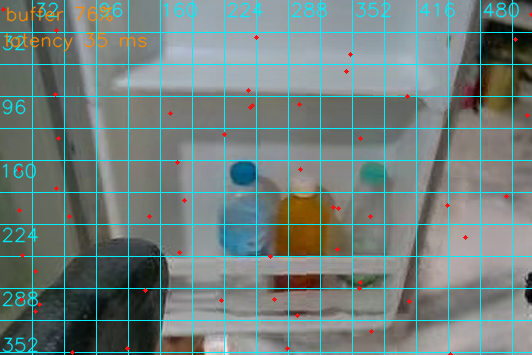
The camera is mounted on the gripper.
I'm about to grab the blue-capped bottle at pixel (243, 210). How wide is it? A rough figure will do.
6 cm
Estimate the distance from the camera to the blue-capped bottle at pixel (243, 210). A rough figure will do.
66 cm
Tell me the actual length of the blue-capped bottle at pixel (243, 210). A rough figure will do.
11 cm
